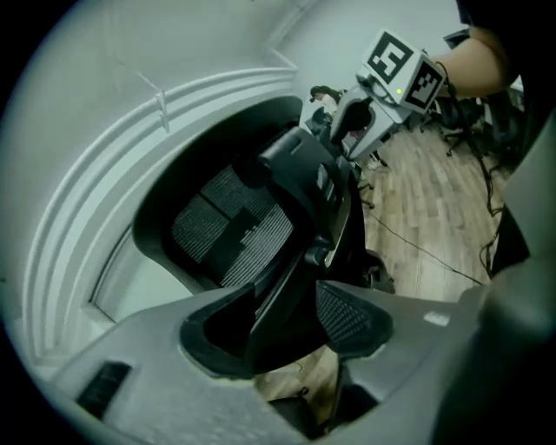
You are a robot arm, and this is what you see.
[request] Depth estimate for point 368,217, please.
[reply] 48.5 inches.
[request] What's the z-distance of point 391,210 from the camera?
[reply] 41.9 inches.
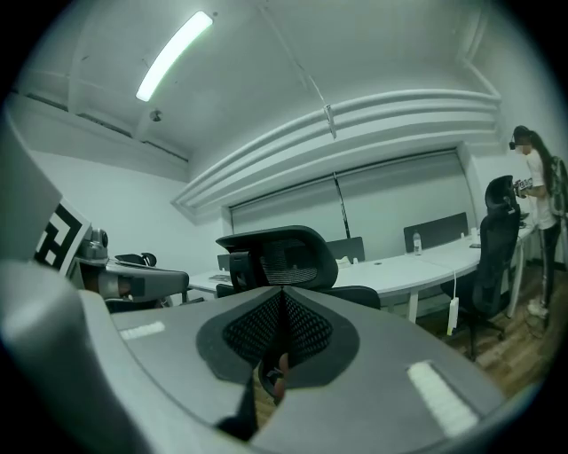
[request] Depth estimate for point 320,207, please.
[reply] 61.5 inches.
[request] What's the z-distance of point 198,161 from the camera?
[reply] 89.4 inches.
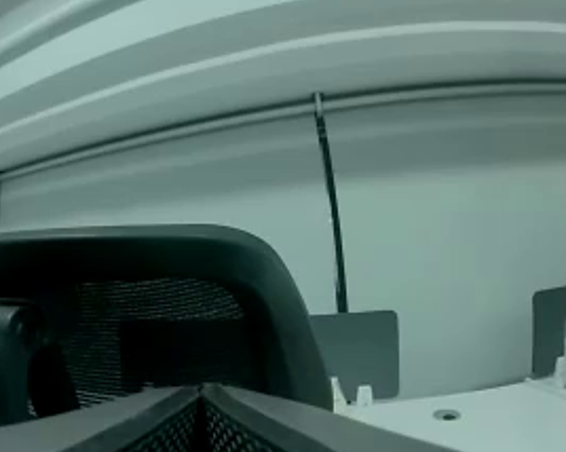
[request] Depth estimate for point 184,127, please.
[reply] 48.3 inches.
[request] What's the z-distance of point 205,117 from the camera?
[reply] 48.1 inches.
